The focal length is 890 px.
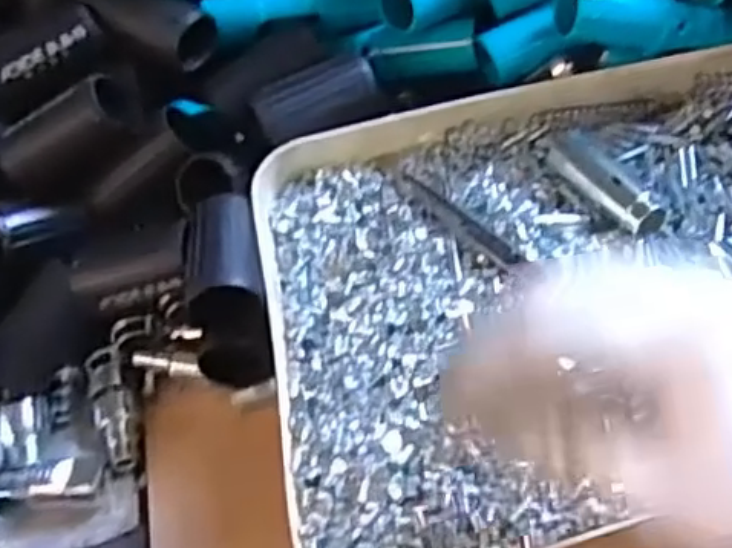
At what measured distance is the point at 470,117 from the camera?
1.502 ft

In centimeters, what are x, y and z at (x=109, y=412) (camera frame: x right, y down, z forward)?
(-12.0, 6.5, 47.8)

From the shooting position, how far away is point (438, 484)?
14.34 inches

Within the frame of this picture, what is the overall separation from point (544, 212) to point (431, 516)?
0.531 ft

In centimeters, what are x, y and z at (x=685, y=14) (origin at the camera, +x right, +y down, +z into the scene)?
(16.7, -13.6, 43.4)

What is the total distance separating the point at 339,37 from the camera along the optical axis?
496mm

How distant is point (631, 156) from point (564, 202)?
0.160ft

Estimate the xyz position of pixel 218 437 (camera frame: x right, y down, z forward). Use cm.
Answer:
(-6.8, 7.8, 47.1)

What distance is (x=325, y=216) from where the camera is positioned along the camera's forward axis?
1.495 ft

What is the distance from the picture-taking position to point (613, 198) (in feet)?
1.349

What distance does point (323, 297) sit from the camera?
0.430m

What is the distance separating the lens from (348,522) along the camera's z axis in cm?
36.6

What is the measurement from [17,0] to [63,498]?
0.254 metres

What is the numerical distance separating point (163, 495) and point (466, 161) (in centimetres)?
21.6

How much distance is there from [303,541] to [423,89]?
0.906ft

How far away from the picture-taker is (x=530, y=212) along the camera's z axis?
17.15 inches

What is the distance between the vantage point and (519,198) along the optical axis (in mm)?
446

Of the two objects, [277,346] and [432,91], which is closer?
[277,346]

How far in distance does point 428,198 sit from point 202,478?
171 millimetres
